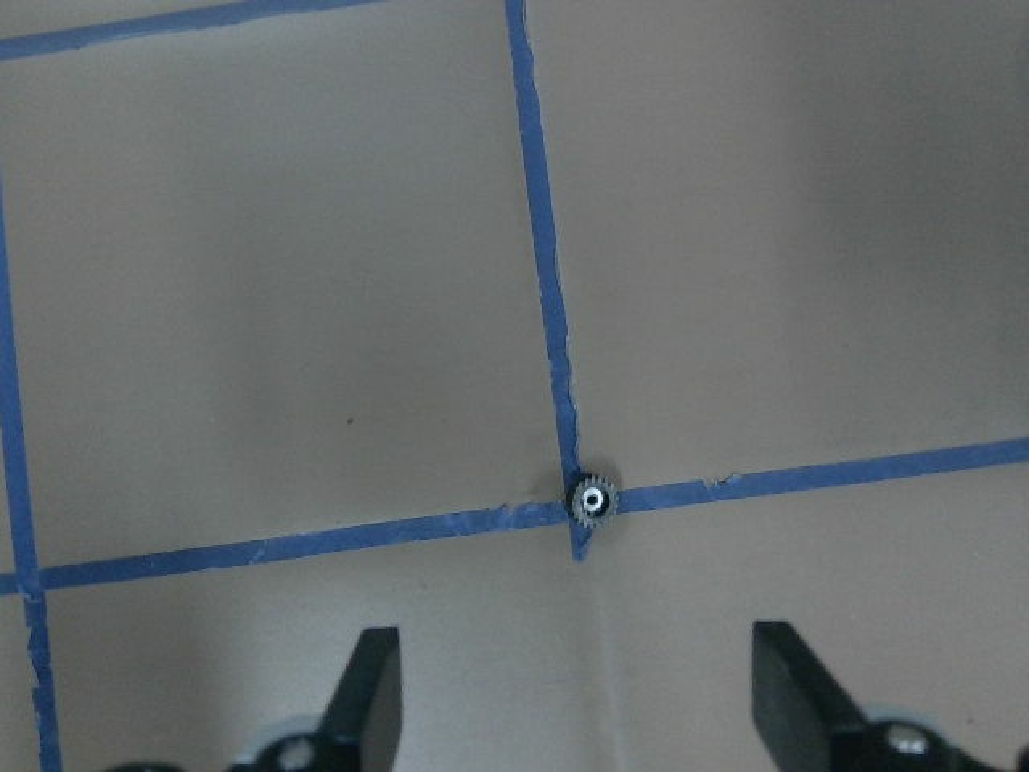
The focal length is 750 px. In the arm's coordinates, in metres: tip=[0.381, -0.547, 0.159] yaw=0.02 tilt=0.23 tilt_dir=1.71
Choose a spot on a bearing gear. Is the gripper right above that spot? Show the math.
Bearing gear: pixel (592, 504)
Spot straight below the gripper: (558, 562)
Offset right in the picture ≈ 0.014 m
Offset up in the picture ≈ 0.025 m
Picture right, in the arm's axes = (cos(yaw), sin(yaw)) = (cos(0.02), sin(0.02)) = (1.000, 0.020)
Picture up, in the arm's axes = (-sin(yaw), cos(yaw)) = (-0.020, 1.000)
Move = offset right × picture right + offset up × picture up = 0.014 × (1.000, 0.020) + 0.025 × (-0.020, 1.000) = (0.013, 0.025) m
Goal = tip + move = (0.381, -0.547) + (0.013, 0.025) = (0.394, -0.522) m
Distance to move = √(0.013² + 0.025²) = 0.028 m
Lined up (within 0.02 m)? 0.028 ≥ 0.02, so no
